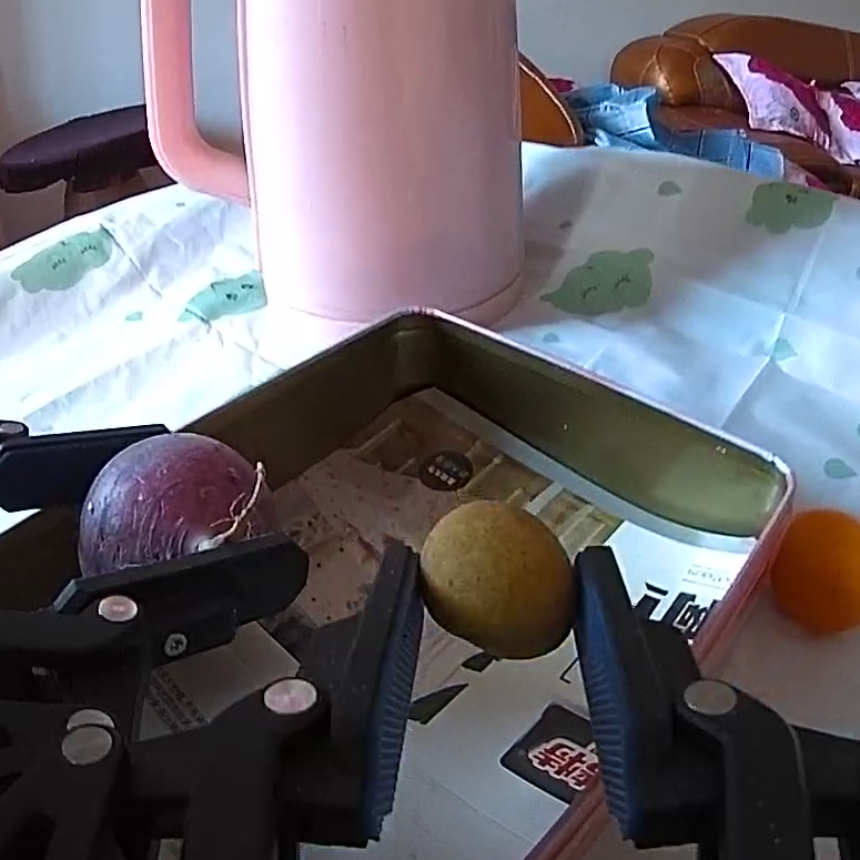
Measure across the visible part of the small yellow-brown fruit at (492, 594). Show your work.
True size ~ 2.4 cm
Edge pixels: (469, 640), (533, 516)
Size in the image = sqrt((533 - 469)**2 + (640 - 516)**2) = 140 px
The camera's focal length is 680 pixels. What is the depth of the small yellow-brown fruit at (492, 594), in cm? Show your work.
Depth = focal length * true size / size in the image = 680 * 2.4 / 140 = 11.7 cm
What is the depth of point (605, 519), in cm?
21.9
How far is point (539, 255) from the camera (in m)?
0.38
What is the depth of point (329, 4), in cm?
23.8
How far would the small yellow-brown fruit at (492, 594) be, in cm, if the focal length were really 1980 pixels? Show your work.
Depth = focal length * true size / size in the image = 1980 * 2.4 / 140 = 33.9 cm
